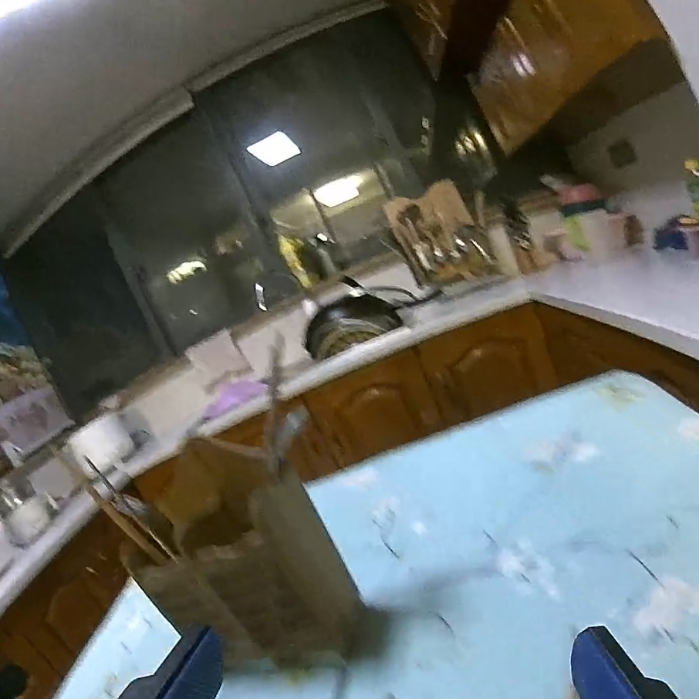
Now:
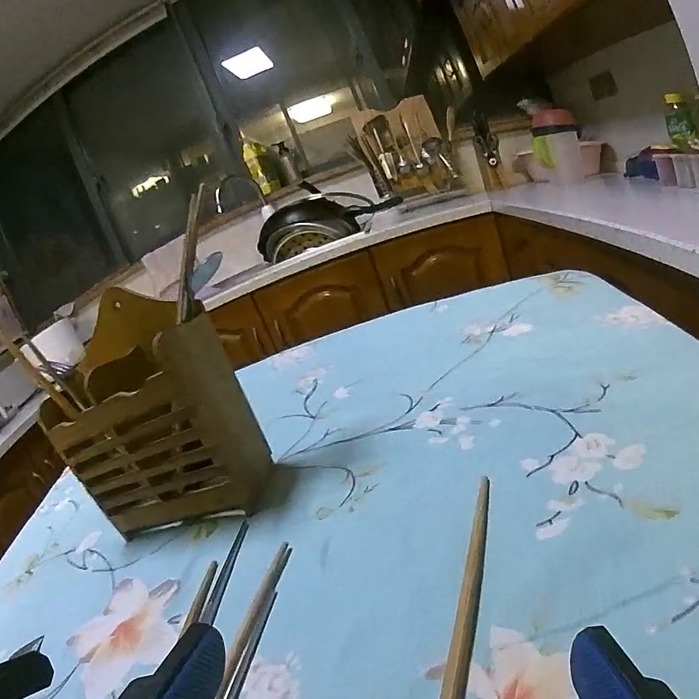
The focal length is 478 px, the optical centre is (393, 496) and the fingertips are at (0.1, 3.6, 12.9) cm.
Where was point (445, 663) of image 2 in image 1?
out of view
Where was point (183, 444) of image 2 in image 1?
[278, 597]
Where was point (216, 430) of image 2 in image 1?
[308, 581]
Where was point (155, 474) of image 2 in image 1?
[250, 621]
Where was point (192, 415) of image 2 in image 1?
[286, 570]
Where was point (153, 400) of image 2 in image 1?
[248, 558]
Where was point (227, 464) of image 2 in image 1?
[321, 613]
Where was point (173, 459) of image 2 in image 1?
[267, 609]
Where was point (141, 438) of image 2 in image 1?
[237, 591]
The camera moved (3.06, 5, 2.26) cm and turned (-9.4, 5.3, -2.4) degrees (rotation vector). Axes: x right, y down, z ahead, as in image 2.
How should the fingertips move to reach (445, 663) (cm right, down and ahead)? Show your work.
Match in image 1: out of view, so can't triangulate
Depth by eye: about 18.3 cm
Right of the camera: about 2.1 cm
Down from the camera: about 6.7 cm
From the fingertips = (right, down, depth) - fingertips = (2.1, 6.7, 18.3) - (0.1, 3.6, 12.9) = (2.0, 3.1, 5.4) cm
Would closing now pinch that exact spot? no
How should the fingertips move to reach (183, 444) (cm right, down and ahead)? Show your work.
Match in image 1: (278, 597)
Lens distortion: too large to triangulate
Depth by eye: about 29.1 cm
Right of the camera: about -13.9 cm
Down from the camera: about -3.5 cm
From the fingertips = (right, down, depth) - fingertips = (-13.9, -3.5, 29.1) - (0.1, 3.6, 12.9) = (-14.0, -7.1, 16.2) cm
Would closing now pinch that exact spot? no
